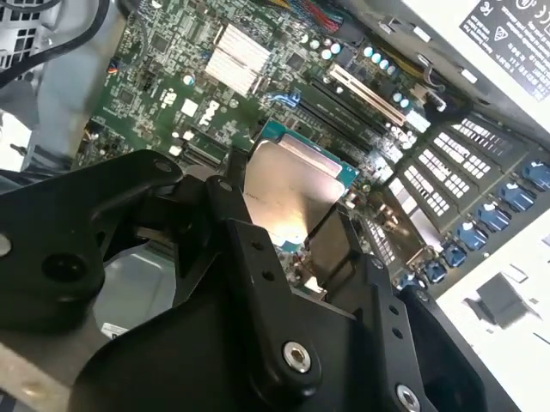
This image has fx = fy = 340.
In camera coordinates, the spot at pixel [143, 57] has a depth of 29.7 centimetres.
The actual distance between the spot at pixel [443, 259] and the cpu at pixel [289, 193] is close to 18.9 centimetres.
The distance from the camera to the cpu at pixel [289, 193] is 14.6 centimetres.
